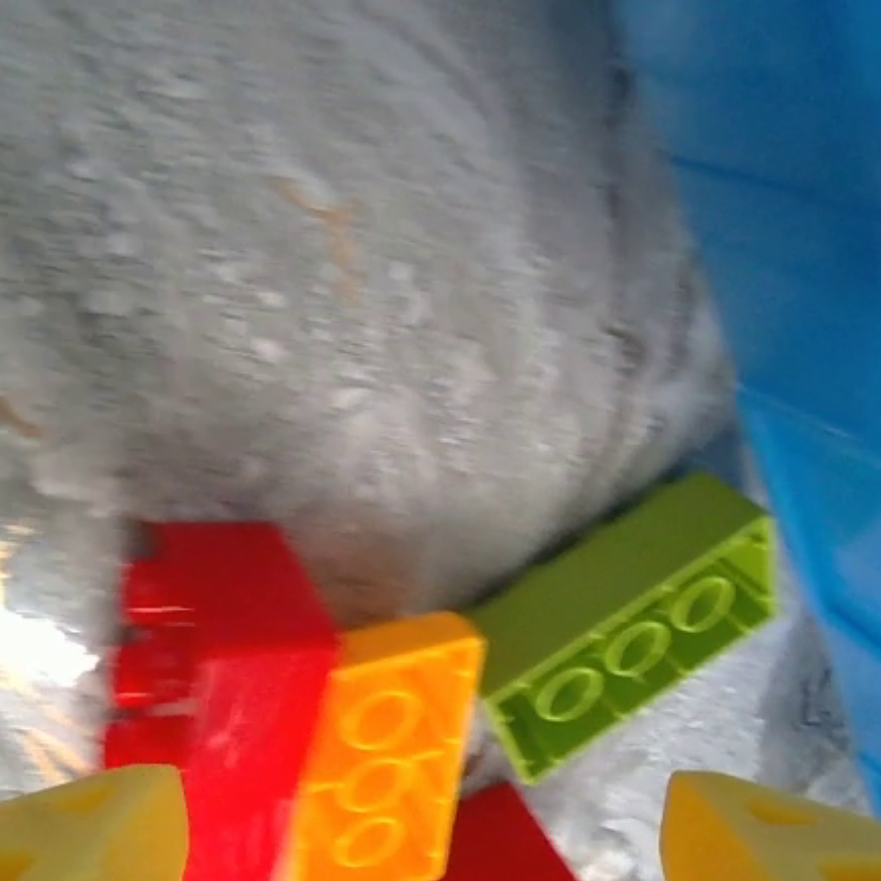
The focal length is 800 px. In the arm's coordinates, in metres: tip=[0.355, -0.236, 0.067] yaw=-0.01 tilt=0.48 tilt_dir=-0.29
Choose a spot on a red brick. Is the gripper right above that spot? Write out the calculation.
Red brick: at (221, 708)
Spot straight below the gripper: (332, 668)
Gap right in the image ≈ -0.016 m
Gap up in the image ≈ 0.000 m
Image right, in the arm's axes = (cos(yaw), sin(yaw)) = (cos(-0.01), sin(-0.01)) = (1.000, -0.010)
Image up, in the arm's axes = (-sin(yaw), cos(yaw)) = (0.010, 1.000)
Move = gap right * image right + gap up * image up = -0.016 * (1.000, -0.010) + 0.000 * (0.010, 1.000) = (-0.016, 0.000) m
New position = tip + move = (0.355, -0.236) + (-0.016, 0.000) = (0.339, -0.236) m
Distance to move = sqrt((-0.016)^2 + 0.000^2) = 0.016 m
Lined up (within 0.02 m)? 0.016 < 0.02, so yes
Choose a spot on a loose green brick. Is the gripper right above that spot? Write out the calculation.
Loose green brick: at (633, 647)
Spot straight below the gripper: (332, 668)
Gap right in the image ≈ 0.066 m
Gap up in the image ≈ -0.032 m (measured in the arm's xy plane; from this camera angle, the point appears above the landing spot)
Image right, in the arm's axes = (cos(yaw), sin(yaw)) = (cos(-0.01), sin(-0.01)) = (1.000, -0.010)
Image up, in the arm's axes = (-sin(yaw), cos(yaw)) = (0.010, 1.000)
Move = gap right * image right + gap up * image up = 0.066 * (1.000, -0.010) + (-0.032) * (0.010, 1.000) = (0.066, -0.033) m
New position = tip + move = (0.355, -0.236) + (0.066, -0.033) = (0.421, -0.269) m
Distance to move = sqrt(0.066^2 + (-0.033)^2) = 0.074 m
Lined up (within 0.02 m)? 0.074 >= 0.02, so no
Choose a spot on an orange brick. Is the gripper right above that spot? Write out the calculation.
Orange brick: at (384, 776)
Spot straight below the gripper: (332, 668)
Gap right in the image ≈ 0.010 m
Gap up in the image ≈ -0.038 m
Image right, in the arm's axes = (cos(yaw), sin(yaw)) = (cos(-0.01), sin(-0.01)) = (1.000, -0.010)
Image up, in the arm's axes = (-sin(yaw), cos(yaw)) = (0.010, 1.000)
Move = gap right * image right + gap up * image up = 0.010 * (1.000, -0.010) + (-0.038) * (0.010, 1.000) = (0.010, -0.038) m
New position = tip + move = (0.355, -0.236) + (0.010, -0.038) = (0.365, -0.274) m
Distance to move = sqrt(0.010^2 + (-0.038)^2) = 0.039 m
Lined up (within 0.02 m)? 0.039 >= 0.02, so no
